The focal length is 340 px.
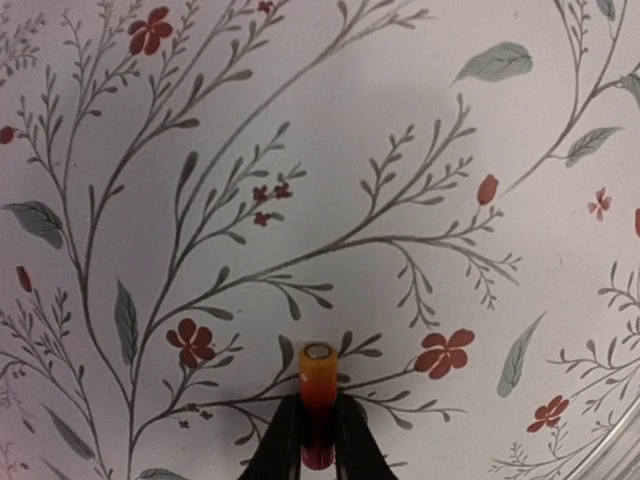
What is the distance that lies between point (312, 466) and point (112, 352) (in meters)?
0.075

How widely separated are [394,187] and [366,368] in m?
0.051

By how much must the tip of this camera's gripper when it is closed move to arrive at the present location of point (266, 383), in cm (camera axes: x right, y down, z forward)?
(-1.5, -0.9, 0.0)

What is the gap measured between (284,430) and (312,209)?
0.054 metres

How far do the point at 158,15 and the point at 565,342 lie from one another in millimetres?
161

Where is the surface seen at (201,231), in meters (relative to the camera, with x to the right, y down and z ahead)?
(-0.030, -0.001, 0.084)

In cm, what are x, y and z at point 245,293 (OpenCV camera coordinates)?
(-1.9, 1.5, 8.7)

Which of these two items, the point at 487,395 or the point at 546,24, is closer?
the point at 546,24

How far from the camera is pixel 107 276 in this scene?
0.086 m

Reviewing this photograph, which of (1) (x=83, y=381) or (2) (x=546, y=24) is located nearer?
(2) (x=546, y=24)

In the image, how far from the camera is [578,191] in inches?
3.21

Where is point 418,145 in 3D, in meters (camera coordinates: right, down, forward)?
(0.025, -0.022, 0.080)

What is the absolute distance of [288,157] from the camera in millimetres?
80

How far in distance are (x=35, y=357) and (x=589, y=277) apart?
7.85 inches

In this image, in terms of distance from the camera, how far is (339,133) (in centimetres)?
7.9

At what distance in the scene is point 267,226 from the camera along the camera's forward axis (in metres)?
0.084

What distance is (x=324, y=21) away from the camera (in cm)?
7.3

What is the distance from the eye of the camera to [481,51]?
2.93 inches

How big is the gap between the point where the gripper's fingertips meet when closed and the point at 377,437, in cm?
2.4

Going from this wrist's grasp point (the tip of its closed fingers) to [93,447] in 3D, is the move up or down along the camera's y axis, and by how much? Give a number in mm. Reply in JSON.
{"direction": "down", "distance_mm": 36}

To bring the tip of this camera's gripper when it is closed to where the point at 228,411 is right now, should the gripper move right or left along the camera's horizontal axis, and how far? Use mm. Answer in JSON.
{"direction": "left", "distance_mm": 28}

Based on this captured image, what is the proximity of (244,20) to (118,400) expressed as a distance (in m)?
0.125

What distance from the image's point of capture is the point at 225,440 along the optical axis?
98 millimetres

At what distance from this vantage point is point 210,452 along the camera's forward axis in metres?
0.100
